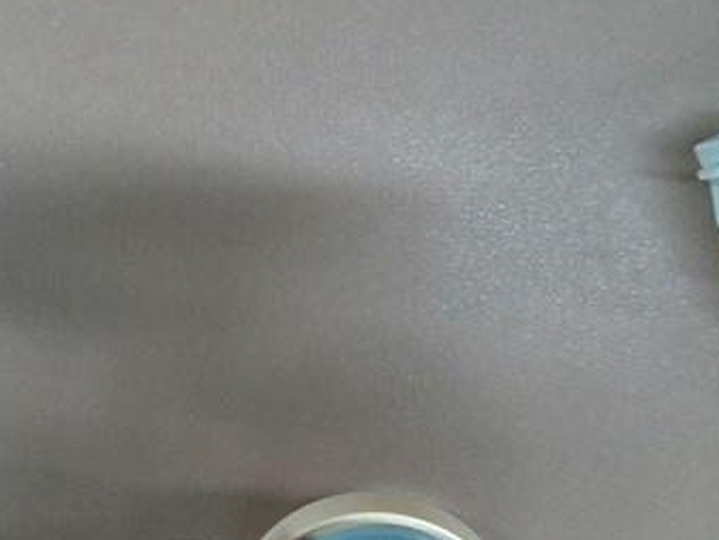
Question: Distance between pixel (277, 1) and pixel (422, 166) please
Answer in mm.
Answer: 46

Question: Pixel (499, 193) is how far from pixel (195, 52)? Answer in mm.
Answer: 70

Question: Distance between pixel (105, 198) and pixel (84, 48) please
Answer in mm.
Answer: 32

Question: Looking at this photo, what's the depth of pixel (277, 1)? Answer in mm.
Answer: 173

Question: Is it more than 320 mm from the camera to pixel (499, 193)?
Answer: nope

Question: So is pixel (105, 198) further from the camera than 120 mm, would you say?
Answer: yep

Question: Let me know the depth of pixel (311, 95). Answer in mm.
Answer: 174

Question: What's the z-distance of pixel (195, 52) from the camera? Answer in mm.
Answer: 172

